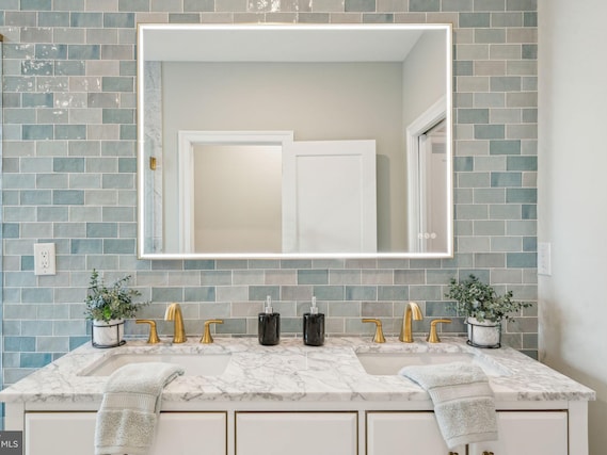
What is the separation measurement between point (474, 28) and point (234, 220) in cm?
126

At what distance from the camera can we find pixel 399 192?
5.72 ft

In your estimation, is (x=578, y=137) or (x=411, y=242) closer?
(x=578, y=137)

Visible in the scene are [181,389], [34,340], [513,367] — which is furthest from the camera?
[34,340]

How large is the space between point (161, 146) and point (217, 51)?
452 millimetres

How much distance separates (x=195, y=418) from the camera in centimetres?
115

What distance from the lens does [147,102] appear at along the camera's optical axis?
5.61 feet

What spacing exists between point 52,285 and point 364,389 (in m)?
1.32

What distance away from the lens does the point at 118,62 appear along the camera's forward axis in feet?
5.56

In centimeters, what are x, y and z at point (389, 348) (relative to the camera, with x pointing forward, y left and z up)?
(160, -33, -46)

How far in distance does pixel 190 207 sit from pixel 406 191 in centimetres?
90

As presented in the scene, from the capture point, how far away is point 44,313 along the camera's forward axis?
1.68 m

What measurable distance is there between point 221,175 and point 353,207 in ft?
1.84

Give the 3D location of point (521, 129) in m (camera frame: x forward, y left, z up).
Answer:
(1.73, -0.88, 0.40)

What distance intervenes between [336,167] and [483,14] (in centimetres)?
86

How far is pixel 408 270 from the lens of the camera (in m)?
1.73

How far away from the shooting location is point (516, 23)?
1.73m

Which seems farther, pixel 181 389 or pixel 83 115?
pixel 83 115

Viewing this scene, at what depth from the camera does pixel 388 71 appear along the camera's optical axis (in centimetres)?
174

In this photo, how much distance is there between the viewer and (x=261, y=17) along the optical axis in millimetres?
1709

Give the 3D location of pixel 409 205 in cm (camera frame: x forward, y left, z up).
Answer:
(175, -44, 9)

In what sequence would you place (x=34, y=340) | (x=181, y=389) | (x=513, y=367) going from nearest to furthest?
(x=181, y=389), (x=513, y=367), (x=34, y=340)

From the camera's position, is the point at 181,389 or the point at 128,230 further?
the point at 128,230
